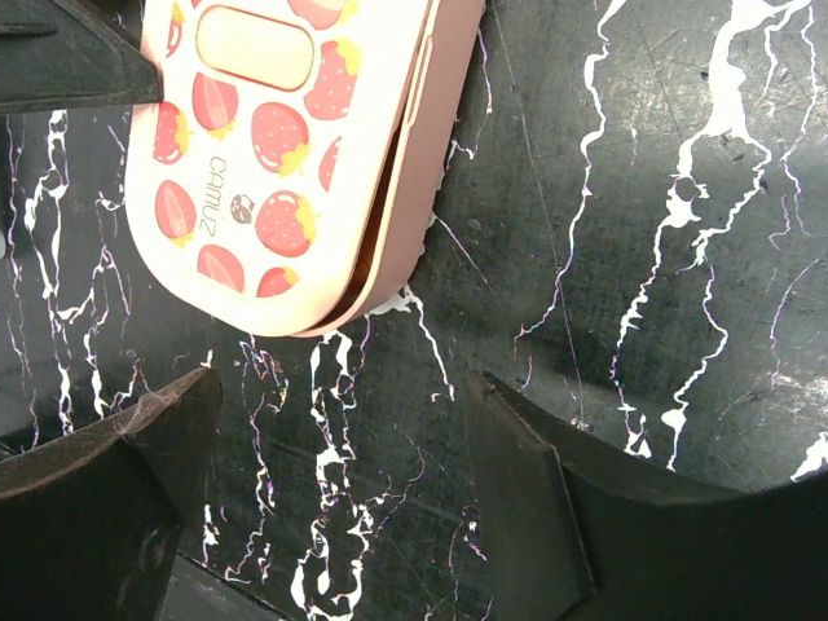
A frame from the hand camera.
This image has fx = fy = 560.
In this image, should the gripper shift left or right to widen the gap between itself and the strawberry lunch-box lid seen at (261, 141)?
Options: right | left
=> right
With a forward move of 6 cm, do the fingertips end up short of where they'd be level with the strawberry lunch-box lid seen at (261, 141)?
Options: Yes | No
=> Yes
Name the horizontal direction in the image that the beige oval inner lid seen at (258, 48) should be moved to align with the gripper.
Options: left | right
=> right
